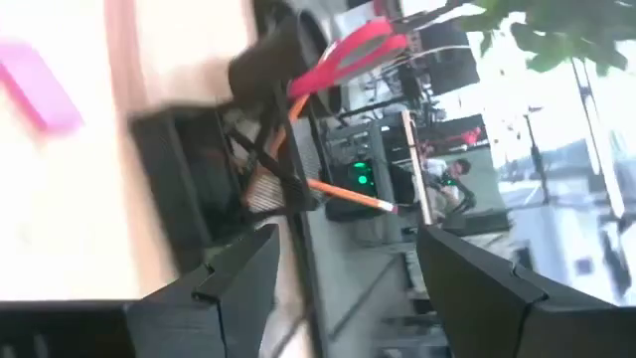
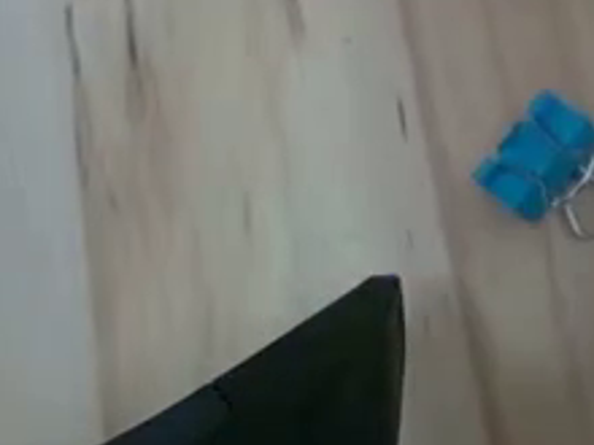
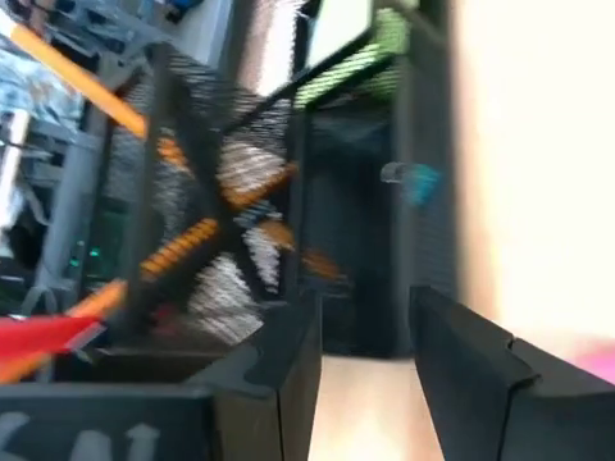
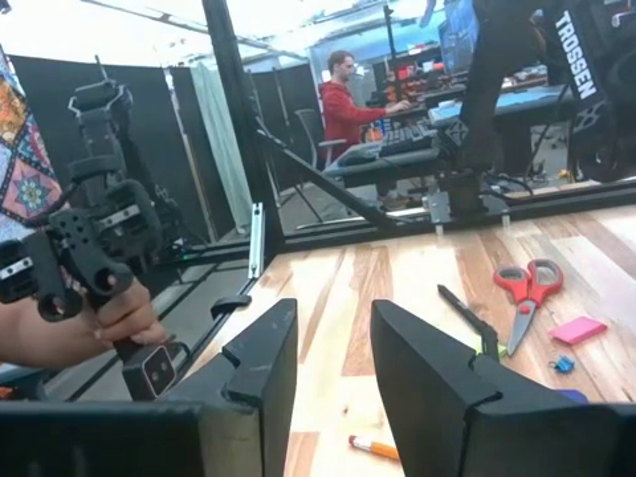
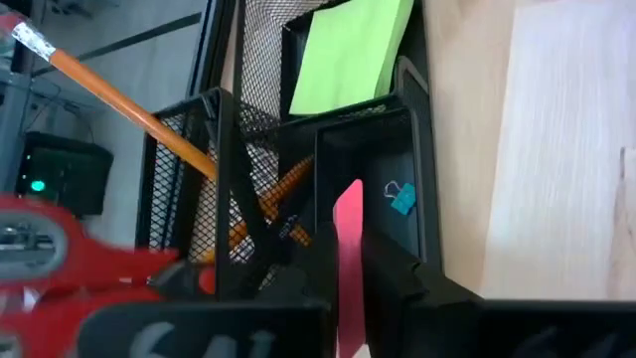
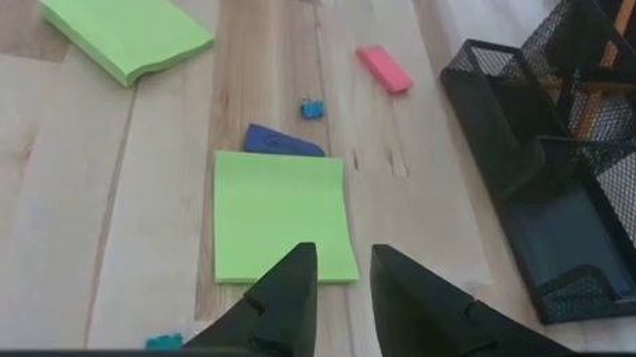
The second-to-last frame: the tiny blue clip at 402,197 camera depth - 17cm
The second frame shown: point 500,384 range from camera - 9cm
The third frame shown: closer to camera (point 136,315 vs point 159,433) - Point 159,433
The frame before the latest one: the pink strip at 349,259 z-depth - 9cm
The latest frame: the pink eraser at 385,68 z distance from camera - 34cm
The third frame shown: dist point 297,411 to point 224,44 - 31cm
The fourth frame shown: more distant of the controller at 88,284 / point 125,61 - Point 125,61
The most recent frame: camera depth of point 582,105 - 33cm
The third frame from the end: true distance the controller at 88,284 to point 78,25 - 321cm
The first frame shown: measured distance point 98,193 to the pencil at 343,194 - 18cm
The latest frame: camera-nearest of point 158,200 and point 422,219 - Point 158,200
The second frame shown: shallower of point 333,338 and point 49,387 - Point 333,338
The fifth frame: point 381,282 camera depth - 7cm
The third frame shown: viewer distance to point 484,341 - 7cm
